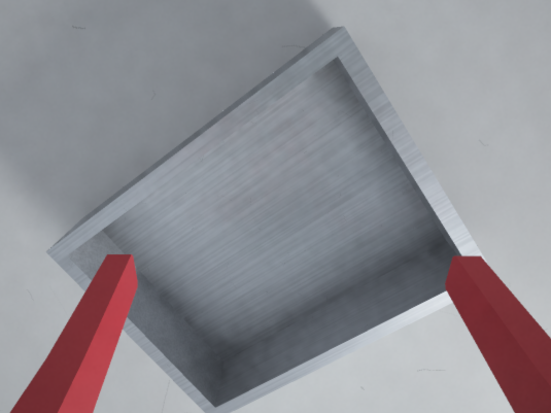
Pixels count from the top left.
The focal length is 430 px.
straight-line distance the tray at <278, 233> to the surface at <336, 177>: 3.6 cm
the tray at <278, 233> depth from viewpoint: 19.3 cm
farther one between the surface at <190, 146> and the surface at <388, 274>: The surface at <388, 274>
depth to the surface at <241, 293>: 20.5 cm
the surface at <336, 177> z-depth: 18.3 cm
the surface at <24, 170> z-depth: 18.7 cm
